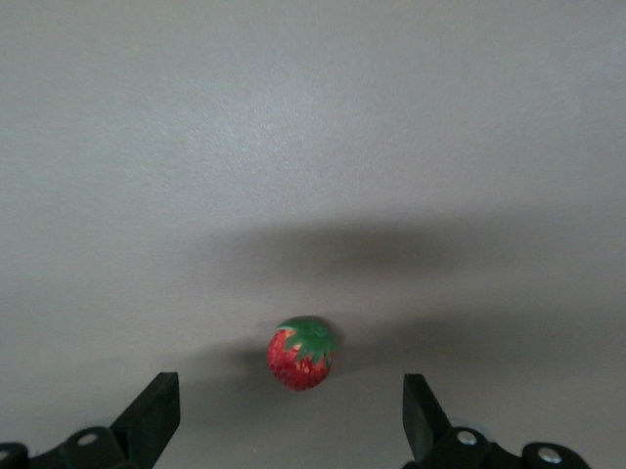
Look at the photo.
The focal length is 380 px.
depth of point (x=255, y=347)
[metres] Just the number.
0.19
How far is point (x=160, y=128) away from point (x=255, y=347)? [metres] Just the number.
0.12
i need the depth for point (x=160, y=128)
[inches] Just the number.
7
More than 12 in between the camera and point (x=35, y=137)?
no
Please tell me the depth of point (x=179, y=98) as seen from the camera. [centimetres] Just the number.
18
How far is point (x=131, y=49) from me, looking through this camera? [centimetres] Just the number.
18
